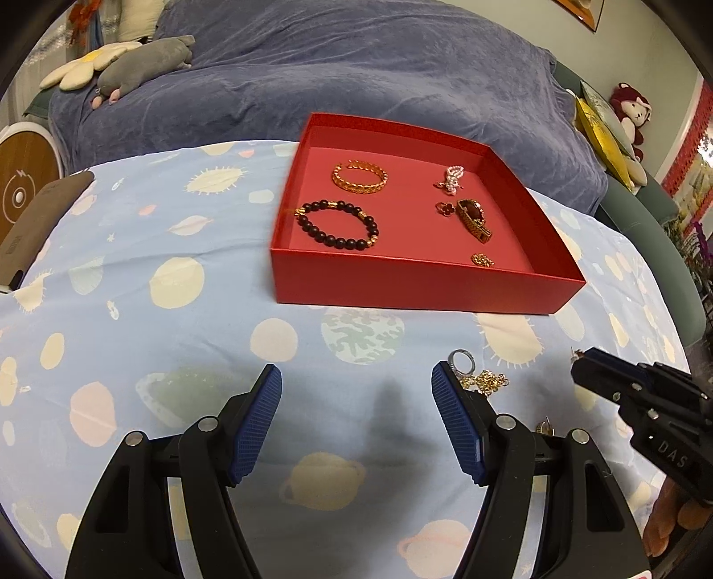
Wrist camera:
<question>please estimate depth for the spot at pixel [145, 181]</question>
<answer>About 0.228 m</answer>
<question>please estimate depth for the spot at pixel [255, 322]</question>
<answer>About 0.165 m</answer>
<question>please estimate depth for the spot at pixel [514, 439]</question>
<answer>About 0.063 m</answer>
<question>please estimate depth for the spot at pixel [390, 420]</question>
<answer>About 0.145 m</answer>
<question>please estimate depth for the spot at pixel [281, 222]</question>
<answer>About 0.162 m</answer>
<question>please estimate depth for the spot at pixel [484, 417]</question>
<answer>About 0.077 m</answer>
